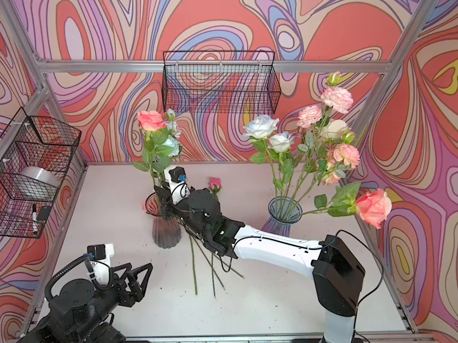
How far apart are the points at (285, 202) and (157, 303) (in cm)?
52.7
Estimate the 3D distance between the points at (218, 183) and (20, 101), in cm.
74.3
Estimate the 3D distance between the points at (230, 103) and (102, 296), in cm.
82.2
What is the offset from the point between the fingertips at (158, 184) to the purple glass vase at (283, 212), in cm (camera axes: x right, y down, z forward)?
38.1, 8.5, 8.7
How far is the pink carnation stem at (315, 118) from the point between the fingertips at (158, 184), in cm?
45.5
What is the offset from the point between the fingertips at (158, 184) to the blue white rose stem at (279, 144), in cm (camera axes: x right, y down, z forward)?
33.7, -11.0, -1.4
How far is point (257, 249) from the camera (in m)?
0.563
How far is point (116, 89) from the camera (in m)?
1.002
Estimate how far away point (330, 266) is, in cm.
47.0
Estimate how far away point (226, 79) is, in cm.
99.0
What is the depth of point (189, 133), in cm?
116.8
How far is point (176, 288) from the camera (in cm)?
87.6
